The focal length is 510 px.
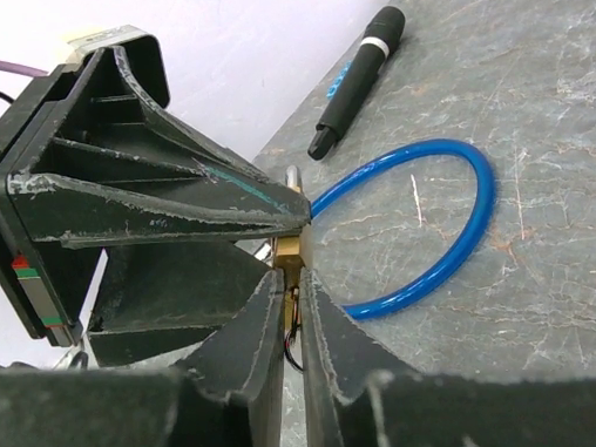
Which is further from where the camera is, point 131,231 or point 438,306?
point 438,306

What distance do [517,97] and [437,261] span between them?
0.552ft

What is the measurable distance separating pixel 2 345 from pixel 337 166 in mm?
545

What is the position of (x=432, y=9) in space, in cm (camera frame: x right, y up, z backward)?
(17.3, 27.4, -64.7)

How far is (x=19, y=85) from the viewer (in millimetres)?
659

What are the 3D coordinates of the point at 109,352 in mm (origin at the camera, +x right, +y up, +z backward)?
(-66, -46, -178)

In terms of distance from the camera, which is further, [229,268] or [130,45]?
[130,45]

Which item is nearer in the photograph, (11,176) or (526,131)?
(11,176)

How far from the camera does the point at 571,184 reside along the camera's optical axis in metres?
0.32

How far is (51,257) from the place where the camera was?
15.4cm

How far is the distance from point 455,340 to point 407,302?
48 mm

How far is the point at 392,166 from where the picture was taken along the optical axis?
0.47m

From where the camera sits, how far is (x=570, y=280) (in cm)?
27.9

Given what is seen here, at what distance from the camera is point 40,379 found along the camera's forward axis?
0.03m

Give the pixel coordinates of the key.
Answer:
(288, 296)

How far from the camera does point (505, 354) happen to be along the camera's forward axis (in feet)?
0.91

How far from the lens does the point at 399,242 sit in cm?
39.9

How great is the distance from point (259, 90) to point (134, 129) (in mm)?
638
